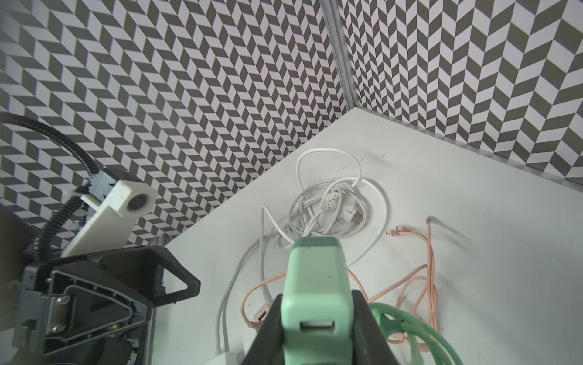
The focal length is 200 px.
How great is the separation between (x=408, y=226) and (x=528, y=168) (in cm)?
22.8

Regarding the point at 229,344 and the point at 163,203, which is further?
the point at 163,203

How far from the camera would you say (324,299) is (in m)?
0.069

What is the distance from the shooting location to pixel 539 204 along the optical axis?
0.294m

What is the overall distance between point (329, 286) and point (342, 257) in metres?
0.019

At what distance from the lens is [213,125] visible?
550 mm

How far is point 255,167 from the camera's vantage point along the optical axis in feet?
2.207

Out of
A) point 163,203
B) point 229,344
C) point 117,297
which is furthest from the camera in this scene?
point 163,203

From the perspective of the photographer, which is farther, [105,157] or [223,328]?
[105,157]

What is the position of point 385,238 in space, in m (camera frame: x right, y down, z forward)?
(0.125, 0.073, 0.347)

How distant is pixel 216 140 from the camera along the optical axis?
573 millimetres

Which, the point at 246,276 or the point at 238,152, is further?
the point at 238,152

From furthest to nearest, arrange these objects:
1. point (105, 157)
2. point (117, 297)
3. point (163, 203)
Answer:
point (163, 203)
point (105, 157)
point (117, 297)

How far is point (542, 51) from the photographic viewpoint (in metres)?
0.262

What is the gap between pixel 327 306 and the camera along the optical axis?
2.69 inches

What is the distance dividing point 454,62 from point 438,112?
10.0 centimetres

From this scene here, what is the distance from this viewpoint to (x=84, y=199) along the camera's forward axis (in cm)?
19.6

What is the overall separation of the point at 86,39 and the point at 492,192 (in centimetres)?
75.5

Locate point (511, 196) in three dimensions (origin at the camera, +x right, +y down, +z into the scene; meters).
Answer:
(0.308, 0.004, 0.314)

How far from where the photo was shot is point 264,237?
44.9cm

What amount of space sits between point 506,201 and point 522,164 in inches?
3.88

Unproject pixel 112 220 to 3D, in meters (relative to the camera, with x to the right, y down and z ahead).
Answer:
(-0.207, 0.027, 0.210)

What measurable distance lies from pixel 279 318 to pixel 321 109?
689 mm
